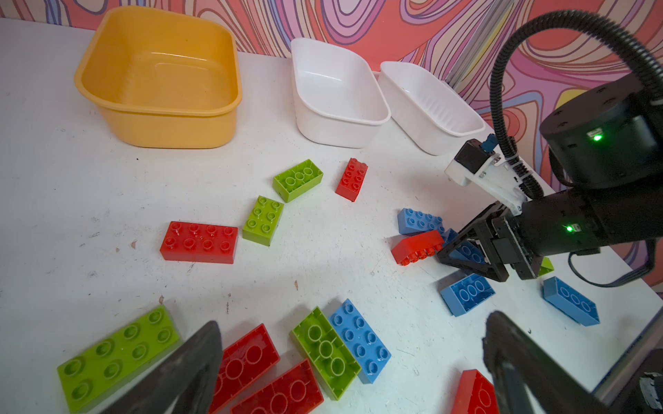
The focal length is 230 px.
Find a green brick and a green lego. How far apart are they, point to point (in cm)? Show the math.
Green brick: at (104, 367), depth ≈ 16.3 cm
Green lego: at (302, 177), depth ≈ 32.0 cm
Offset across the image ≈ 18.5 cm
Depth offset = 32.0 − 16.3 = 15.7 cm
Straight-line distance = √(offset across the image² + depth offset²) = √(18.5² + 15.7²) = 24.3 cm
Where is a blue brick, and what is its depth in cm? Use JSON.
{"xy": [367, 348], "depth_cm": 22.1}
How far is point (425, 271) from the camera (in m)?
0.314
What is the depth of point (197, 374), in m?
0.078
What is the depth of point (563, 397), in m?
0.055
